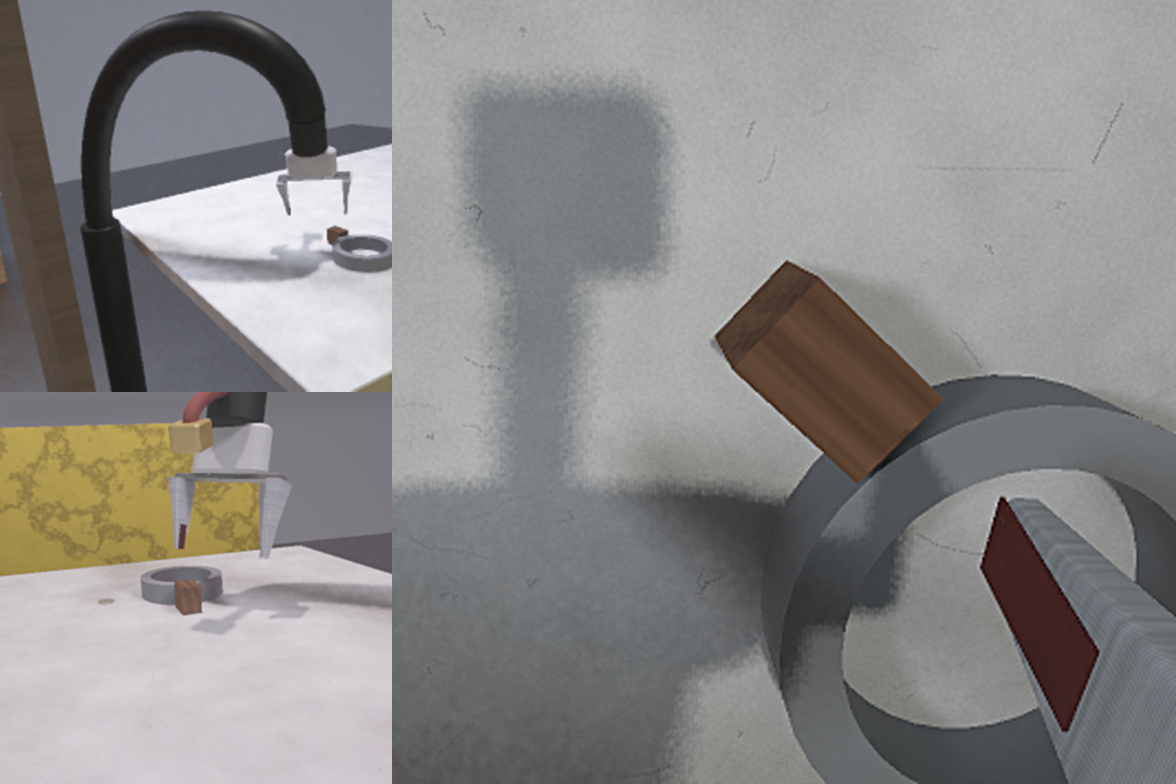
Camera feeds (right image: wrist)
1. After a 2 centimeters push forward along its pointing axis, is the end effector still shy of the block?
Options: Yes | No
Yes
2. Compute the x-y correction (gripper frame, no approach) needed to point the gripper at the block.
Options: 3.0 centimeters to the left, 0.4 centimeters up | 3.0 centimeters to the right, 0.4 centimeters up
3.0 centimeters to the right, 0.4 centimeters up
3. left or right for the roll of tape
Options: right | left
right
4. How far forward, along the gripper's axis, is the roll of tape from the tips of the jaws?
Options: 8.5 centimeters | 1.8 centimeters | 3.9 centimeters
3.9 centimeters
